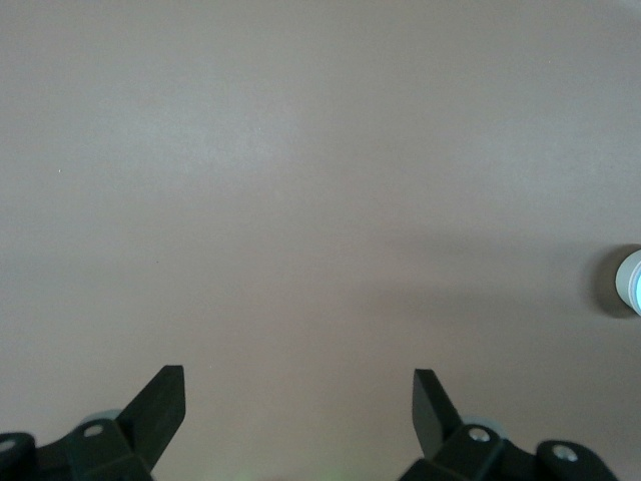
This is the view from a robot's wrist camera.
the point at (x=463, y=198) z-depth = 23.4 in
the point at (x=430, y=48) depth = 22.2 in
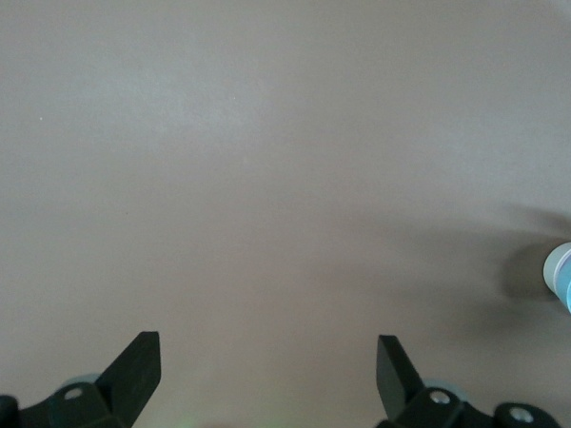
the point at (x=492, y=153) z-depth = 23.8 in
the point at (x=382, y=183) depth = 24.3 in
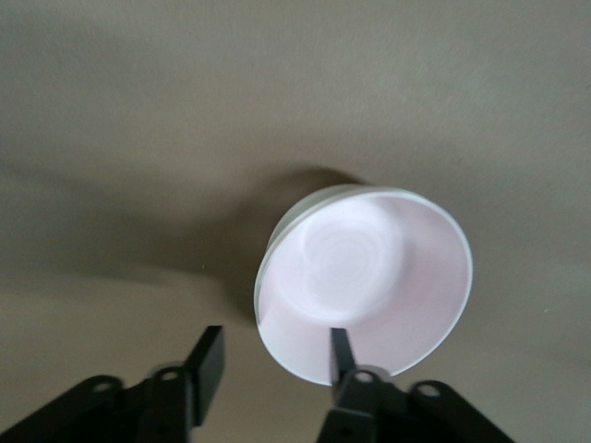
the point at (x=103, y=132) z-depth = 7.0 in
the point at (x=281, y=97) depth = 7.3 in
